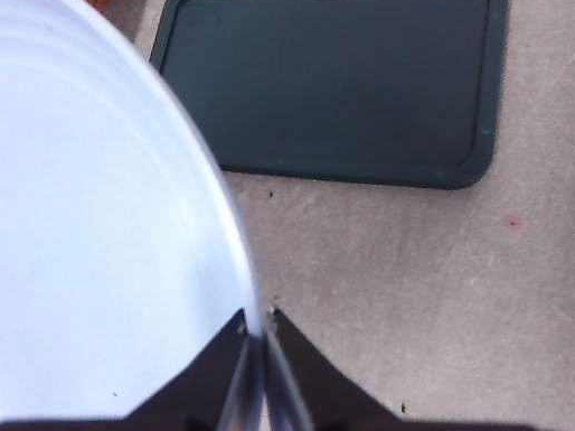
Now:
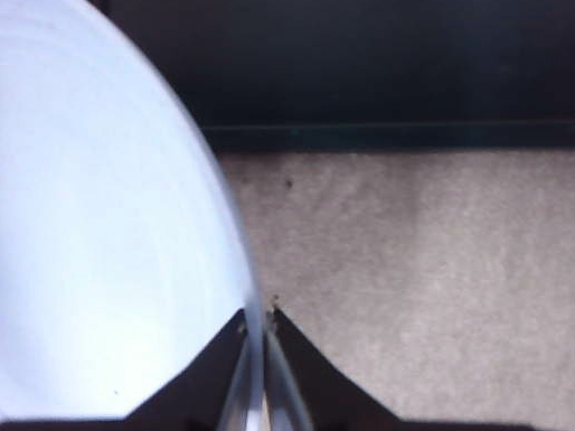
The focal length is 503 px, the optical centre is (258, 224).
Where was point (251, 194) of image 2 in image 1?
[244, 198]
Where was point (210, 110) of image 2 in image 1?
[225, 144]
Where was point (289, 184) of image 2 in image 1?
[271, 194]
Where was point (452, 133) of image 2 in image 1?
[373, 171]
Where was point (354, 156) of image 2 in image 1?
[314, 180]
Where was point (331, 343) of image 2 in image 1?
[286, 297]
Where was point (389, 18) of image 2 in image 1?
[344, 107]
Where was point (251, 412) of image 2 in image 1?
moved
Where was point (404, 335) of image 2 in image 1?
[334, 291]
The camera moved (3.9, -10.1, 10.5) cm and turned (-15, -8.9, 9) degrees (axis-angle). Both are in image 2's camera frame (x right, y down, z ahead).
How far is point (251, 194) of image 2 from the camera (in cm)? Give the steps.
Same point in image 1: (244, 198)
Lens distortion: small
Corrected for the turn = (244, 198) rotated by (15, 8.9, -9) degrees = (309, 57)
Parallax in y = 57 - 194 = -137 px
Pixels from centre = 57 - 224 = -167 px
Depth = (focal length * move down - pixels from centre * move ahead) / parallax = (503 * (-10.1) - (-167) * 10.5) / (-137) = (-5080.3 - (-1753.5)) / (-137) = -3326.8 / (-137) = 24.3 cm
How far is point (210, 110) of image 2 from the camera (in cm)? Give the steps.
Same point in image 1: (225, 144)
Lens distortion: small
Corrected for the turn = (225, 144) rotated by (15, 8.9, -9) degrees = (280, 0)
Parallax in y = 0 - 110 = -110 px
Pixels from centre = 0 - 224 = -224 px
Depth = (focal length * move down - pixels from centre * move ahead) / parallax = (503 * (-10.1) - (-224) * 10.5) / (-110) = (-5080.3 - (-2352)) / (-110) = -2728.3 / (-110) = 24.8 cm
